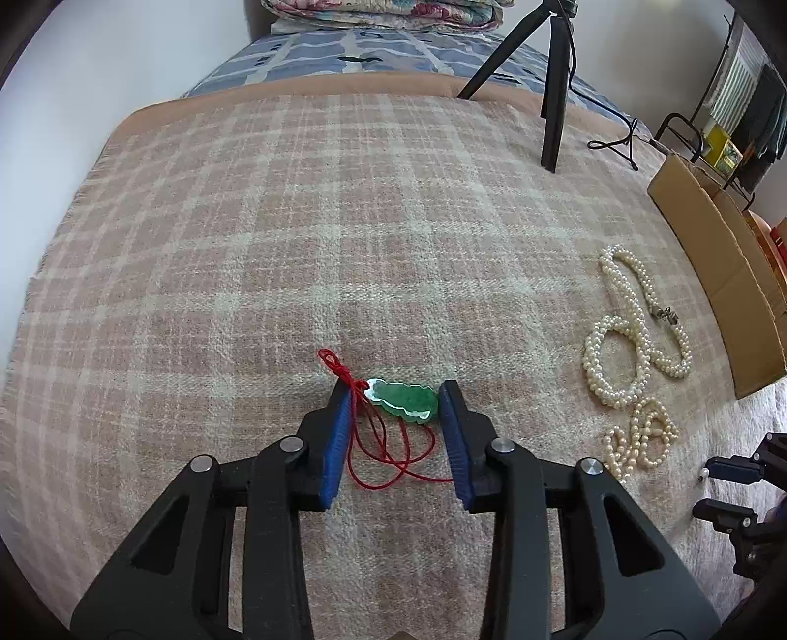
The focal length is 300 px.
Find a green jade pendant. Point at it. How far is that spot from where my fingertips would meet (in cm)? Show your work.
Where the fingertips would meet: at (394, 389), depth ≈ 13.1 cm
Green jade pendant: at (406, 397), depth ≈ 11.3 cm
Forward = object depth - fingertip depth = 11.3 - 13.1 = -1.8 cm
Right of the fingertips ≈ 0.5 cm
Down from the fingertips ≈ -0.1 cm
Total distance = √(forward² + right² + down²) = √((-1.8)² + 0.5² + (-0.1)²) = 1.9 cm
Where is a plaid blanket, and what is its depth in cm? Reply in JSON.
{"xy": [295, 246], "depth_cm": 14.7}
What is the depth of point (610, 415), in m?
0.12
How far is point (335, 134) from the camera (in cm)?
20.3
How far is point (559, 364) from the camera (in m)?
0.13
